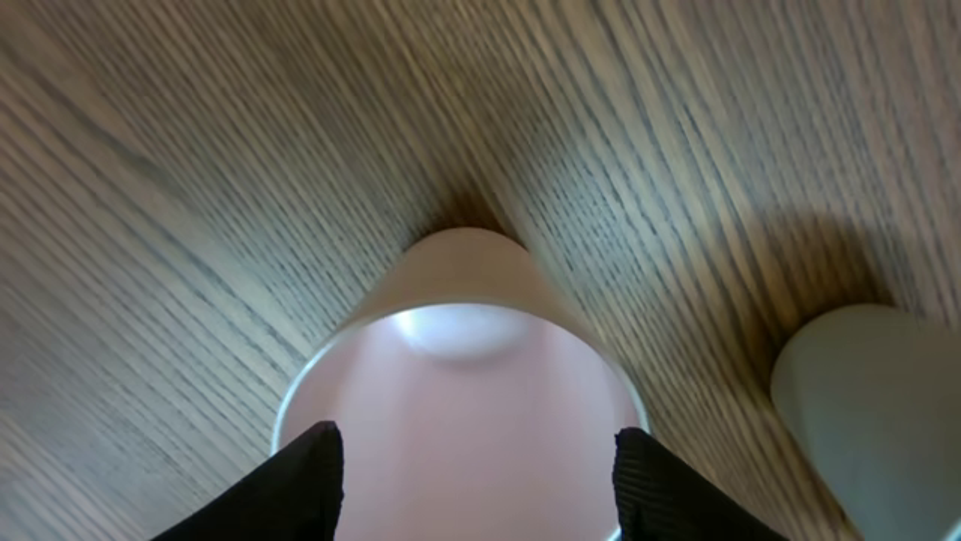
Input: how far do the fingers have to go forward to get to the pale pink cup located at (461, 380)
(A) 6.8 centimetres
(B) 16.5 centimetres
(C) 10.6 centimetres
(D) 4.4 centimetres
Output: (A)
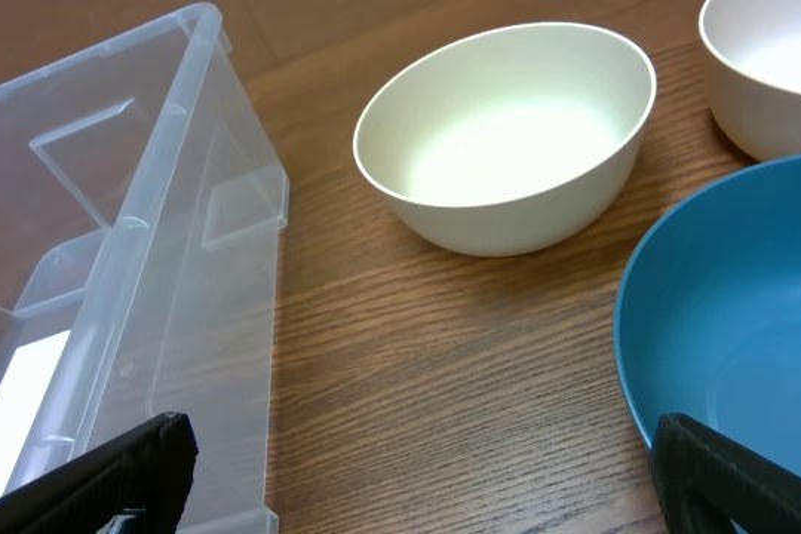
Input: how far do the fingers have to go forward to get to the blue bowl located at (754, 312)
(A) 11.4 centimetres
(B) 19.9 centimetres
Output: (A)
